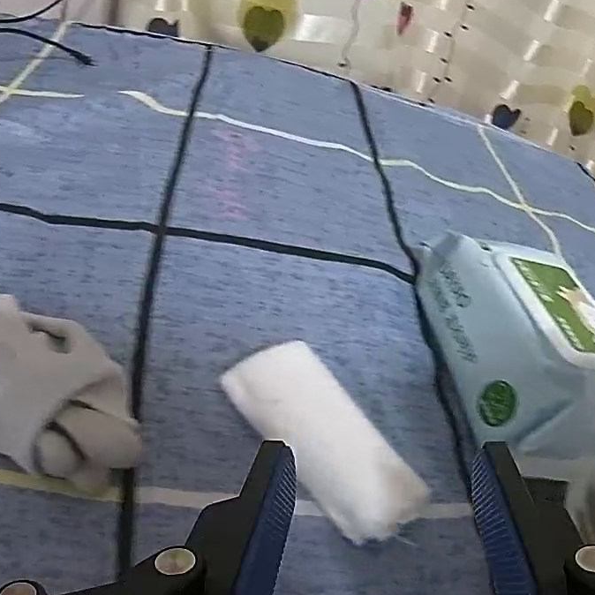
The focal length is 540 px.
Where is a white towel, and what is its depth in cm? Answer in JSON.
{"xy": [282, 389], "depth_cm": 23.9}
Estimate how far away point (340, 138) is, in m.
0.463
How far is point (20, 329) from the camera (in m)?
0.171
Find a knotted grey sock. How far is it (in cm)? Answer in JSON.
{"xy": [46, 394], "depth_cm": 16.2}
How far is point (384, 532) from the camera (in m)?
0.217
